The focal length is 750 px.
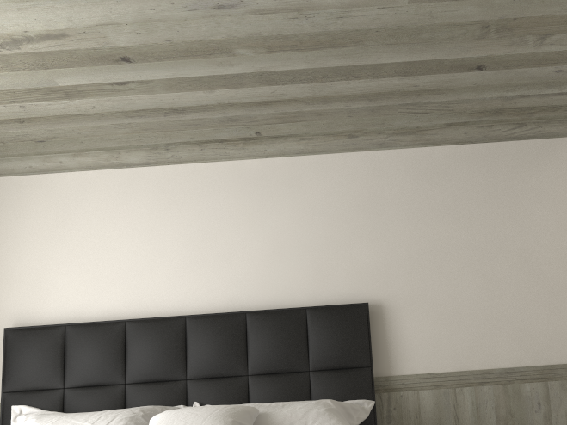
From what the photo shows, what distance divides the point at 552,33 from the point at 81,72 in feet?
7.98

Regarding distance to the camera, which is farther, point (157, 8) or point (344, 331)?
point (344, 331)

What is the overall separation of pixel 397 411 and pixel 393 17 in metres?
2.55

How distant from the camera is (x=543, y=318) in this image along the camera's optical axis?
4.83 meters

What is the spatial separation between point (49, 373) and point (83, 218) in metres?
1.07

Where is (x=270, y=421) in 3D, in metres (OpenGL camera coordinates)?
(-0.07, -1.19, -4.23)

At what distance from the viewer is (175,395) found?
4864mm

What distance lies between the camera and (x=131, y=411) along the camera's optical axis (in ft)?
14.9

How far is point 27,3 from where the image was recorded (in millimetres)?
3384

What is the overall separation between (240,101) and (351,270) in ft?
4.49

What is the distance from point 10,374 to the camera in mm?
5036

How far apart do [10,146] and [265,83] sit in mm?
1923

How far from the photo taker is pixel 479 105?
4.71 meters

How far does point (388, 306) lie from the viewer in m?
4.97

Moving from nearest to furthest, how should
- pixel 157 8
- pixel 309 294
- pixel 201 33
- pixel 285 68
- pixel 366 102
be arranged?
pixel 157 8
pixel 201 33
pixel 285 68
pixel 366 102
pixel 309 294

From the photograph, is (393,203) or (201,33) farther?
(393,203)

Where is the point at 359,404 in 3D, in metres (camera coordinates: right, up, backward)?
(0.47, -1.21, -4.65)

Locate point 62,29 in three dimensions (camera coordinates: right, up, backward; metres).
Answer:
(-1.00, 0.83, -3.62)

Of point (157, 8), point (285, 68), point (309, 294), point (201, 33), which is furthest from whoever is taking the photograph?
point (309, 294)

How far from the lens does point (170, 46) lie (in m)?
3.81

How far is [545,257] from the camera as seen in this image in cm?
491

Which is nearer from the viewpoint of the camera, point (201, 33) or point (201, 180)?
point (201, 33)

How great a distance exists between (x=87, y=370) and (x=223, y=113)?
1880 millimetres
